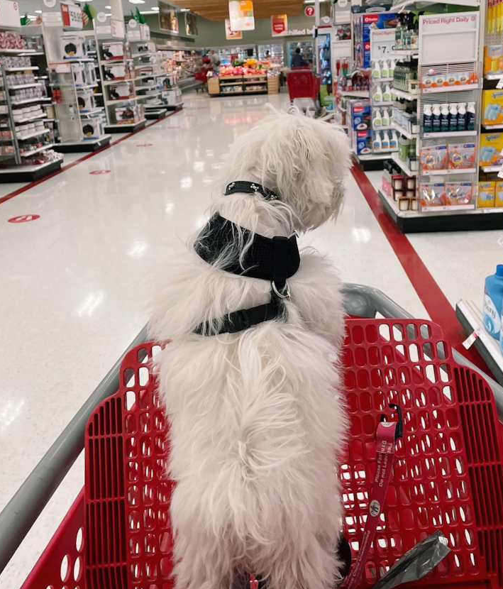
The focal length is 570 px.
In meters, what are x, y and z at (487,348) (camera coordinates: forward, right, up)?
(2.81, 1.17, -0.27)

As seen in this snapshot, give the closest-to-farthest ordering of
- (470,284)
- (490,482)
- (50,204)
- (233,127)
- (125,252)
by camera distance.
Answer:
(490,482), (470,284), (125,252), (50,204), (233,127)

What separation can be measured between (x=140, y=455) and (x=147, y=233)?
14.6 feet

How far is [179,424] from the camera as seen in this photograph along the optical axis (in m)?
1.08

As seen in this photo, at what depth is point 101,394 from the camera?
1298 mm

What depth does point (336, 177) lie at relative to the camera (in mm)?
1243

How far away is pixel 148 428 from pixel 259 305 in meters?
0.42

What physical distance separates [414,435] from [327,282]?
1.37ft

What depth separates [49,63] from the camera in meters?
10.7

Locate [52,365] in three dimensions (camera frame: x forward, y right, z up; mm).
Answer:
(3168, -1102, -395)

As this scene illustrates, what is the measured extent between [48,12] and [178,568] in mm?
11756

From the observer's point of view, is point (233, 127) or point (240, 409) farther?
point (233, 127)

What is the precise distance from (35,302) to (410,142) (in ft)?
11.2

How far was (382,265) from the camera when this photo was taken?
13.8 feet

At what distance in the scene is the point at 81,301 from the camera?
4.00 metres

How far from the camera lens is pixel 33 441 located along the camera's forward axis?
2531 mm

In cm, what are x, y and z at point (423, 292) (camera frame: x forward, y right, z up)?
(369, 112, 1)

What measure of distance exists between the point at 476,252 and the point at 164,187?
14.6 ft

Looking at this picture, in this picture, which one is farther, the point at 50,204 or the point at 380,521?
the point at 50,204

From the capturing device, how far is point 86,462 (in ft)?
4.01

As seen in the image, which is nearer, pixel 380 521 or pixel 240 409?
pixel 240 409

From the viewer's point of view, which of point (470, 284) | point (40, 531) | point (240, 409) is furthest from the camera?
point (470, 284)

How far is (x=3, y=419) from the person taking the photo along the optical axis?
2.72 metres
